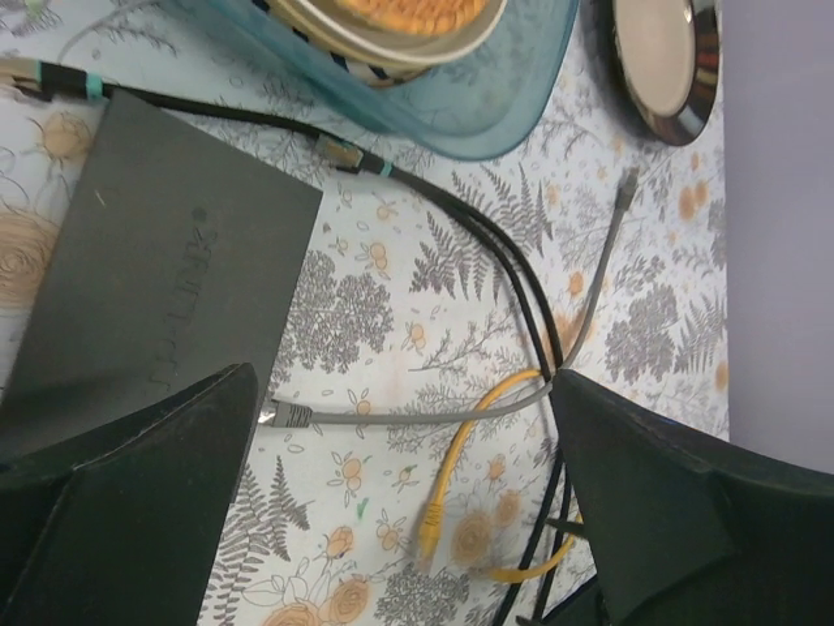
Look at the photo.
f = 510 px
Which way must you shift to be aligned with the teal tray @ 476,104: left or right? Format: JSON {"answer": "right"}
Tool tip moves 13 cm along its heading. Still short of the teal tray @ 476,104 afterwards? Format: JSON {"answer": true}
